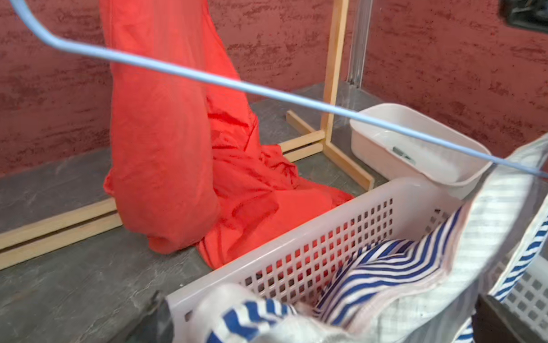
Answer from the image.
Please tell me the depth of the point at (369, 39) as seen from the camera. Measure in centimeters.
84.7
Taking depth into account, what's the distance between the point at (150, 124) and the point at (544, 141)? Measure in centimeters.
28.8
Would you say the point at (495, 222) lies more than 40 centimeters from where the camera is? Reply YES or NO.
NO
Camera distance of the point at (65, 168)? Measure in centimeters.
57.6
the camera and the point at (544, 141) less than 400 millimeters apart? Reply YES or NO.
YES
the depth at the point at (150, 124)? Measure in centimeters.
21.2
